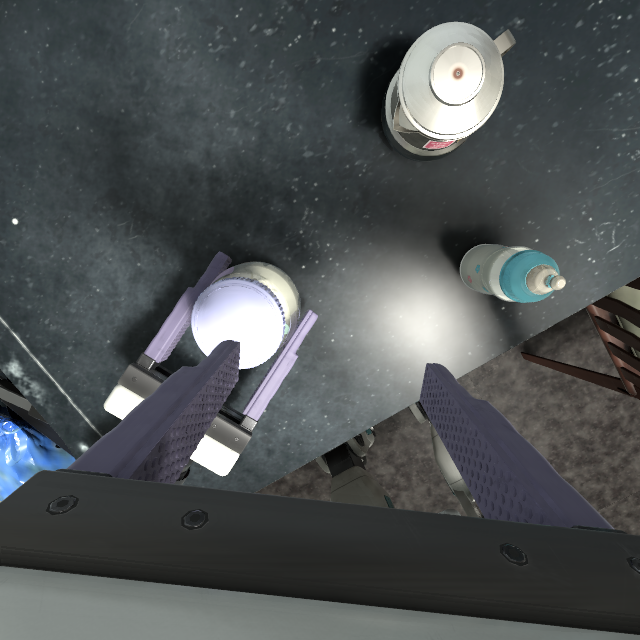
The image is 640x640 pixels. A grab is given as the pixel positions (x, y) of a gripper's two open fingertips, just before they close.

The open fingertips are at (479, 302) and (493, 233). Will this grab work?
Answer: No

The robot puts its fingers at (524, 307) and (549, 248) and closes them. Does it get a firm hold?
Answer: Yes

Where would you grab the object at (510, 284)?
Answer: [[522, 311], [544, 243]]

